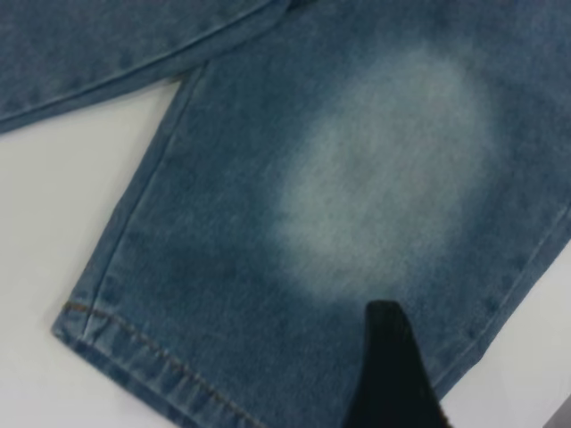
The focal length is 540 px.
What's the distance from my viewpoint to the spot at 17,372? About 0.295 metres.
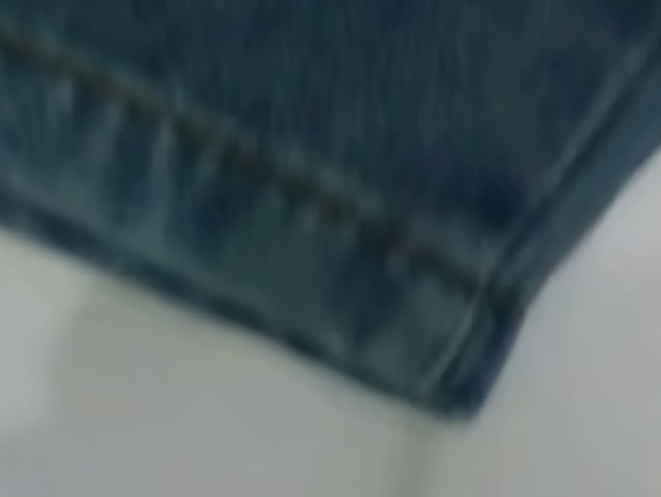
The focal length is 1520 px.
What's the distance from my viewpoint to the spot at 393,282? About 0.209 metres.
